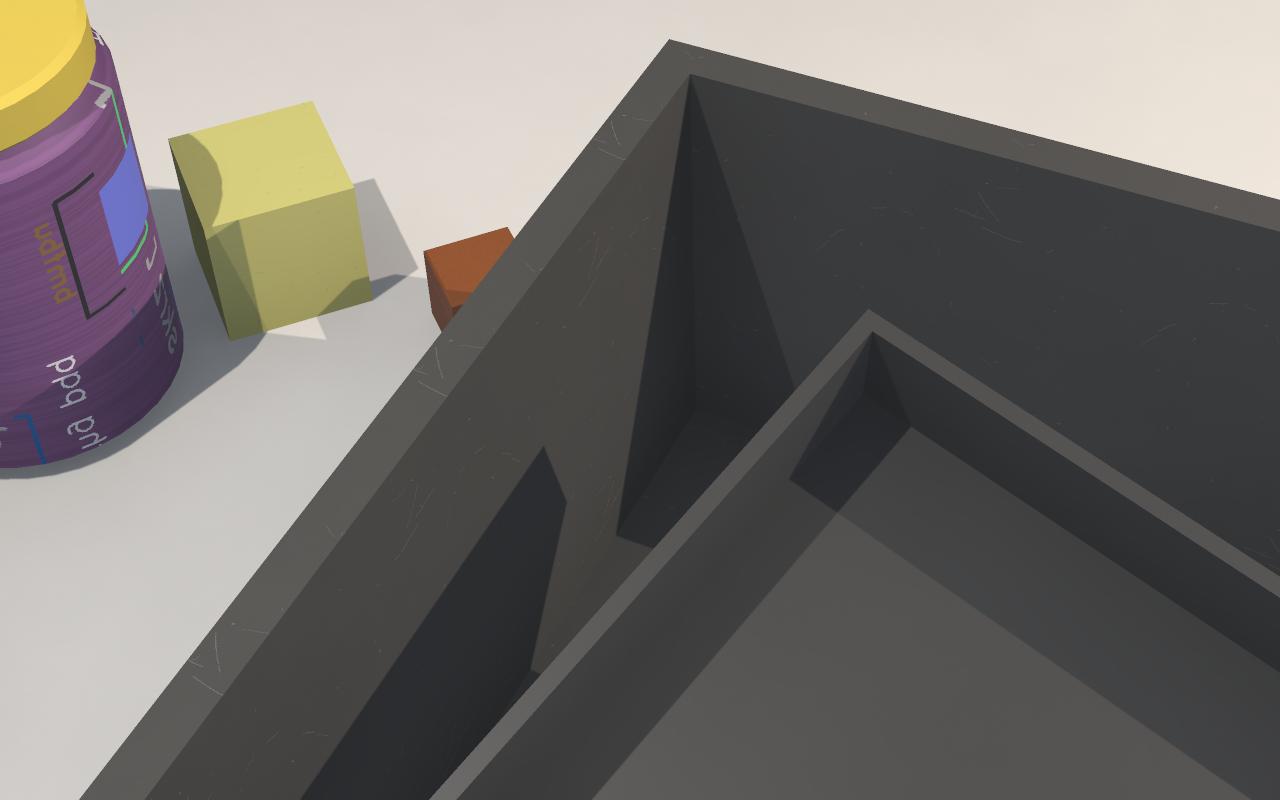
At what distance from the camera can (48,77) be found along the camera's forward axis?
20.57 inches

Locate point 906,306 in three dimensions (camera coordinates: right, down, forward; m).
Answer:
(0.067, -0.023, 0.537)

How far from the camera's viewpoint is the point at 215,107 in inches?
27.89

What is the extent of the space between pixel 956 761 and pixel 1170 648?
0.174 feet

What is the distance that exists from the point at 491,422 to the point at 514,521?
3.8 centimetres

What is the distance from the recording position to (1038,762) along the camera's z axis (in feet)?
1.43

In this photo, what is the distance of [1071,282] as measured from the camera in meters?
0.51

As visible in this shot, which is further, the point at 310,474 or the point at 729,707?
the point at 310,474

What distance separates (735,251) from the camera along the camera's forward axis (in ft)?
1.81

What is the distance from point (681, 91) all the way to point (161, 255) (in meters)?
0.17

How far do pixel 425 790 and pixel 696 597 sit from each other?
0.09 meters

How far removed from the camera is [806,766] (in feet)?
1.43

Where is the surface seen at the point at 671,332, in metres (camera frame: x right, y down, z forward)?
(0.008, -0.018, 0.561)

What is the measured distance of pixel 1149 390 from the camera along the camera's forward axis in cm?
51.9

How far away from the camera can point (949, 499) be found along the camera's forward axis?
18.40 inches

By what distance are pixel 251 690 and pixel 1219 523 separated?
0.26 metres

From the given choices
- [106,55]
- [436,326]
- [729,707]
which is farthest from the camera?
[436,326]

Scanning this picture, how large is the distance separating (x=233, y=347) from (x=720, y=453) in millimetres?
150

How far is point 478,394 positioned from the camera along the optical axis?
45.7 centimetres

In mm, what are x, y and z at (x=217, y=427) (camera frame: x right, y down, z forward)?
(-120, 8, 606)

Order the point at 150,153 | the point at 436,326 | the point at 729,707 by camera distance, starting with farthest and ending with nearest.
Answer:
the point at 150,153 → the point at 436,326 → the point at 729,707

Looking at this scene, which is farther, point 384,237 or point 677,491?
point 384,237

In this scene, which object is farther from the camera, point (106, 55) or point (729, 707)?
point (106, 55)
